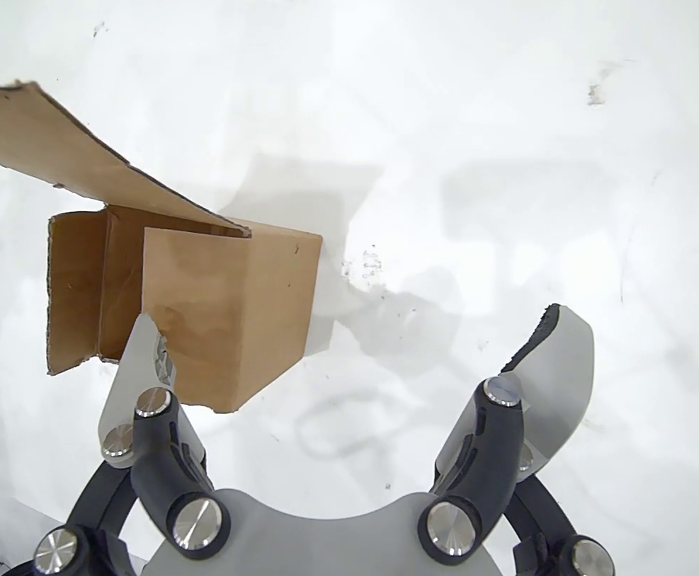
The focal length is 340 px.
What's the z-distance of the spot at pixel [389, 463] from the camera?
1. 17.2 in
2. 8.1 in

2

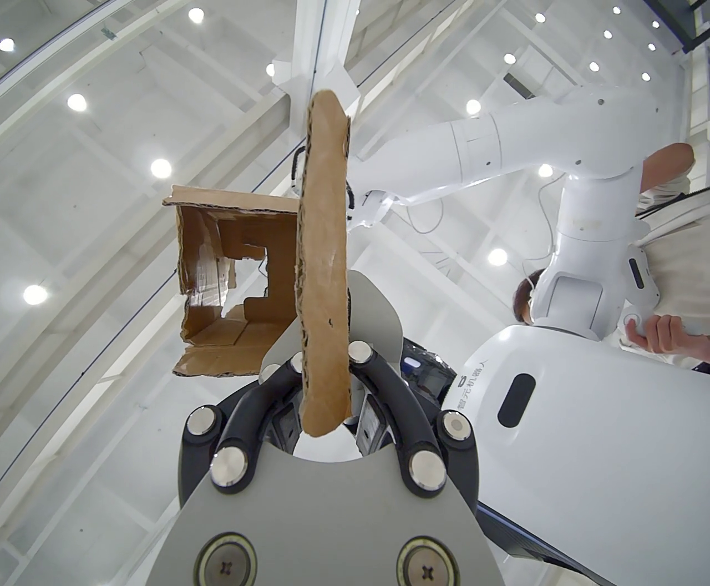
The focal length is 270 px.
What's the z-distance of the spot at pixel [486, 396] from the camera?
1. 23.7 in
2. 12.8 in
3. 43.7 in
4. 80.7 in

2

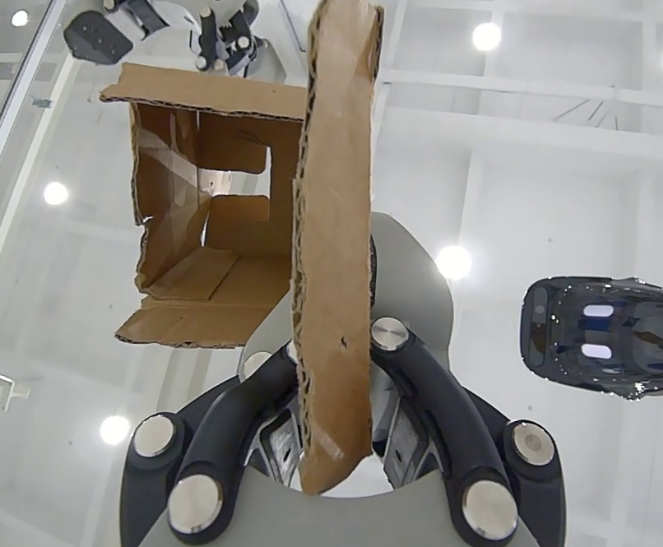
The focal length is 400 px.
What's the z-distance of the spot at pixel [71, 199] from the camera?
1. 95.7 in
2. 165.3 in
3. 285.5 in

2

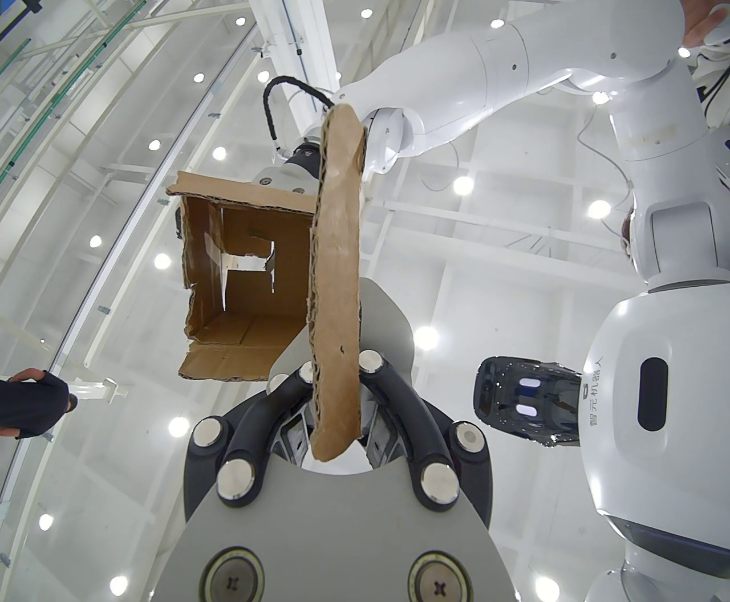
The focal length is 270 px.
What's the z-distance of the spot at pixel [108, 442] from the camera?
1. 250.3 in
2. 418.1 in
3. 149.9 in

3

